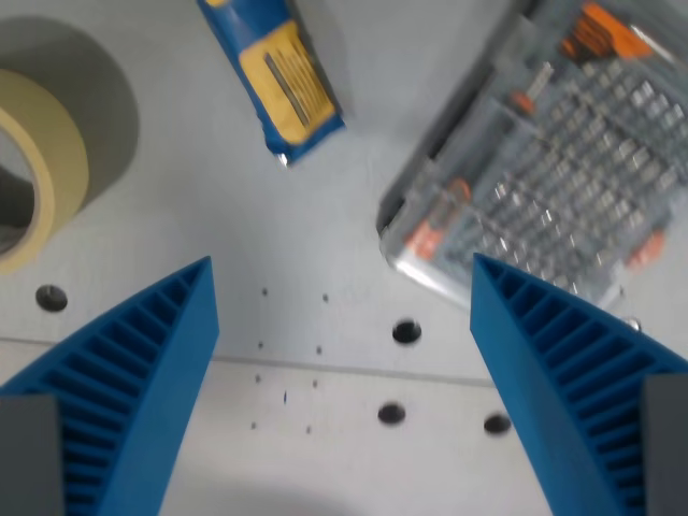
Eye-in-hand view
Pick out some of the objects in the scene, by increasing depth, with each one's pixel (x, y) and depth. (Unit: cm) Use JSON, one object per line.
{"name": "blue yellow packet", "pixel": [261, 40], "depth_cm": 29.9}
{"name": "masking tape roll", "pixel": [49, 141], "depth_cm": 31.0}
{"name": "clear plastic case", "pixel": [567, 166], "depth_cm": 33.8}

